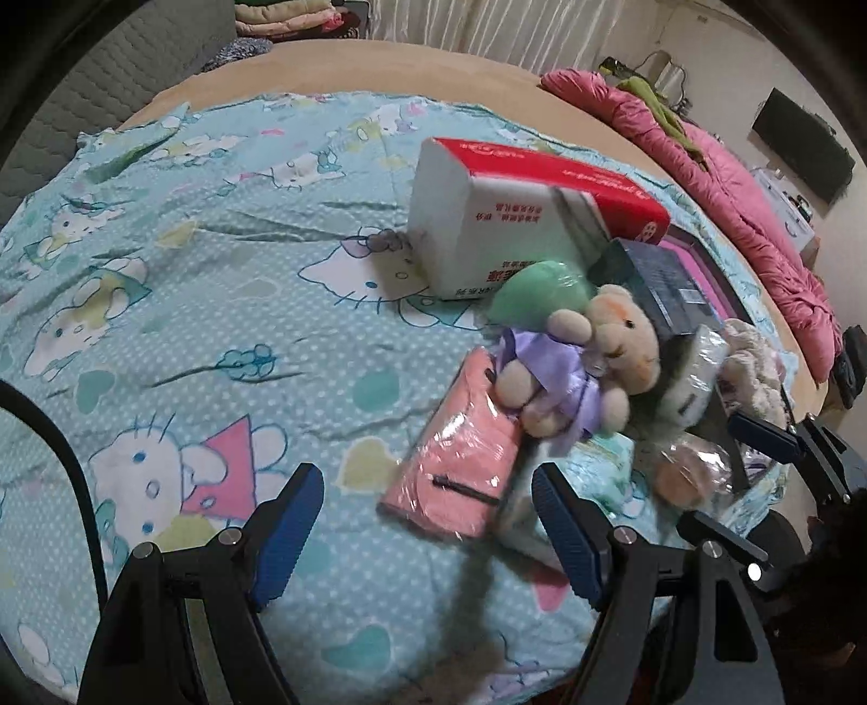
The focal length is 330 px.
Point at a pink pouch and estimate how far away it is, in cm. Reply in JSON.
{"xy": [467, 446], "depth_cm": 13.8}
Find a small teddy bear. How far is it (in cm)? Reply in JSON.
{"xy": [612, 346], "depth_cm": 14.1}
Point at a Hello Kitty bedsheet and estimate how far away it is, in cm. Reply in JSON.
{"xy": [218, 312], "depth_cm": 15.3}
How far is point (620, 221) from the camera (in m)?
0.171
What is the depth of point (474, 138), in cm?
35.0
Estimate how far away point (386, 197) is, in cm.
23.8
